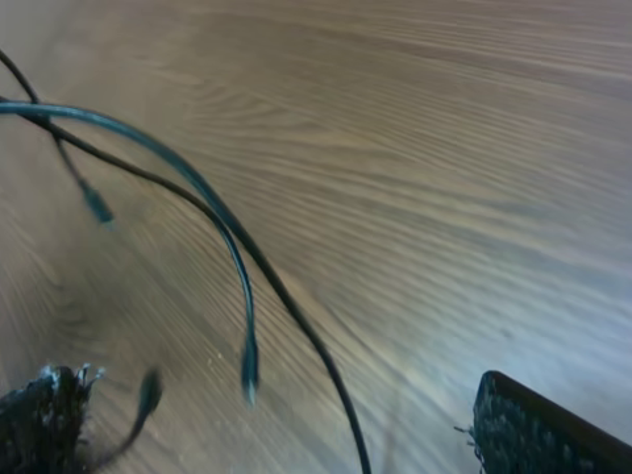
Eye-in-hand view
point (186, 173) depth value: 43.2 cm.
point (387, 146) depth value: 32.9 cm.
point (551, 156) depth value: 27.1 cm.
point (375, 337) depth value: 28.1 cm.
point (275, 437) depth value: 28.8 cm.
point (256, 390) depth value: 30.7 cm.
